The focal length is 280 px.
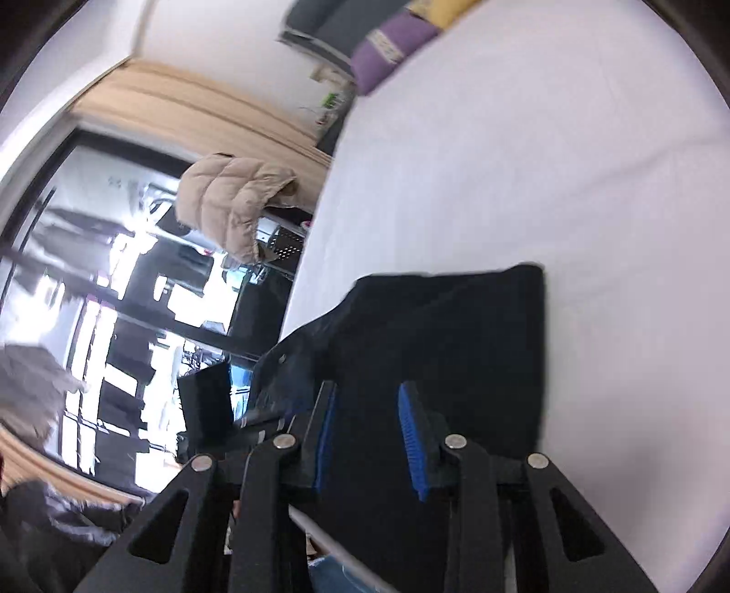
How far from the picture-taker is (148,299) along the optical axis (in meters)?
1.96

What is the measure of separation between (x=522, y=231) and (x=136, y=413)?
2.62 meters

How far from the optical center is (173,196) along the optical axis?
158.3 cm

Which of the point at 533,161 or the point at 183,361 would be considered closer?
the point at 533,161

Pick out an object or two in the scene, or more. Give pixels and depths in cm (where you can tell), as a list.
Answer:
- beige padded jacket [232,200]: 114.6 cm
- bed [547,159]: 18.3 cm
- purple pillow [394,41]
- pants [456,329]

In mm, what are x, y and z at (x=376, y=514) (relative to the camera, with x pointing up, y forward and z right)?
(-161, 182, 9)

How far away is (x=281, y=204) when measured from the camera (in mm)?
1394

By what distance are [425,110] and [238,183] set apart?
1.09m

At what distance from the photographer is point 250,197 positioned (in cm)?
116.9

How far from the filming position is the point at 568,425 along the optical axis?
0.393ft

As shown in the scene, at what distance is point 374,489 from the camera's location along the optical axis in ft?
0.65

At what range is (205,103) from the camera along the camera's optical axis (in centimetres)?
118.5

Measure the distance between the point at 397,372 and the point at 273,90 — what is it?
223.2 centimetres

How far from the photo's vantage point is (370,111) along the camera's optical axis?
70.8 cm

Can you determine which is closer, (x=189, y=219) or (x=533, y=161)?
(x=533, y=161)

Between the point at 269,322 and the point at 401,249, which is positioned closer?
the point at 401,249

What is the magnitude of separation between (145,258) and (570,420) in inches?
112.69

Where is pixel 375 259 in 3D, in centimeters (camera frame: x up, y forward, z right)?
(7.2, 36.1, 1.3)
